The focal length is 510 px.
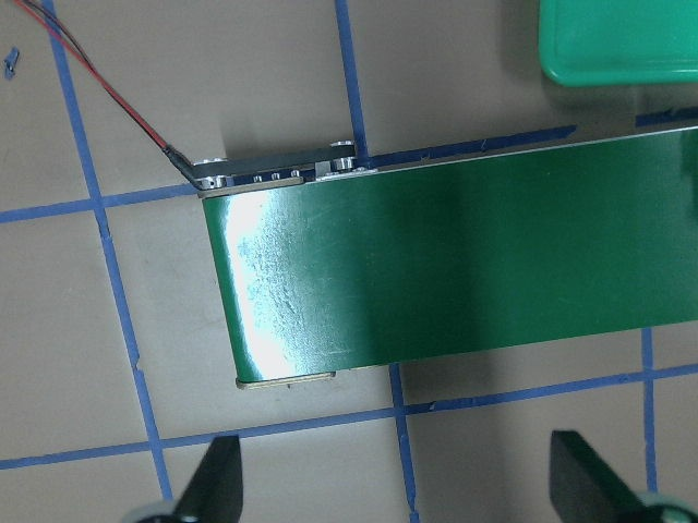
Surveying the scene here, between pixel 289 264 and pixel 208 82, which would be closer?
pixel 289 264

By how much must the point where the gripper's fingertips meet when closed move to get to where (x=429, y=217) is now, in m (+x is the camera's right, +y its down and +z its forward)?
(0.046, -0.092, 0.220)

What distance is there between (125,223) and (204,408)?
0.616ft

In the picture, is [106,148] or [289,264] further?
[106,148]

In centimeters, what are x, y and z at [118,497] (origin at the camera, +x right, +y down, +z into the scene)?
(-23.4, 23.4, 50.4)

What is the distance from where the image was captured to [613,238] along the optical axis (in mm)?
385

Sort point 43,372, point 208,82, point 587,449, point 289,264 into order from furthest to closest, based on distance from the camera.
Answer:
point 43,372, point 208,82, point 289,264, point 587,449

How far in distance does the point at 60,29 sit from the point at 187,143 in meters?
0.137

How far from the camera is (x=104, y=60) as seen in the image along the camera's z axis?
425 millimetres

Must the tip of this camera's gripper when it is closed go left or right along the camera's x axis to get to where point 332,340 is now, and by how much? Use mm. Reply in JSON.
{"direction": "left", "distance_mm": 28}

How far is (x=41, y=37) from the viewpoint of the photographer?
42.1 cm

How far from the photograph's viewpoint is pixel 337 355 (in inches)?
15.78

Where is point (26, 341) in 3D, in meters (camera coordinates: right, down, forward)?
(-0.304, 0.073, 0.472)

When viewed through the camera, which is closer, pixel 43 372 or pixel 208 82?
pixel 208 82

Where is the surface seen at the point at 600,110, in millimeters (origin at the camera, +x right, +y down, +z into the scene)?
(214, -132, 435)

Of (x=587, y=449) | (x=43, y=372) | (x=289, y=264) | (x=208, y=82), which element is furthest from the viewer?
(x=43, y=372)

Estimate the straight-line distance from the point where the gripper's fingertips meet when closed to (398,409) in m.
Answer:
0.340

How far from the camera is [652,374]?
48.4 centimetres

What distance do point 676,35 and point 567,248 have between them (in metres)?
0.213

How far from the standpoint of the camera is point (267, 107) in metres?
0.433

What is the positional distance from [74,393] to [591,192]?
1.607 ft

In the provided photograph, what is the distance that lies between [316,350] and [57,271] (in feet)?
0.835

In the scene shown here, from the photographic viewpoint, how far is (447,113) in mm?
435

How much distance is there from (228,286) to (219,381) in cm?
13.5

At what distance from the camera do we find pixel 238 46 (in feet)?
1.390

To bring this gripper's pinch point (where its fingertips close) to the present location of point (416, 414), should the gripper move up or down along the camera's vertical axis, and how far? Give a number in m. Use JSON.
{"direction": "down", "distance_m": 0.089}

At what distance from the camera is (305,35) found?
1.385ft
